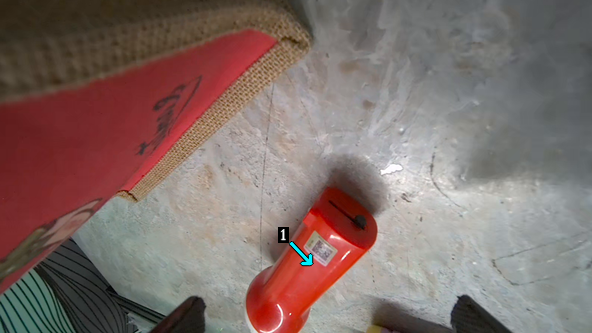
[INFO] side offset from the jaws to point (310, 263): left 8 mm
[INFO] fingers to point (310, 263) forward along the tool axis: 37 mm
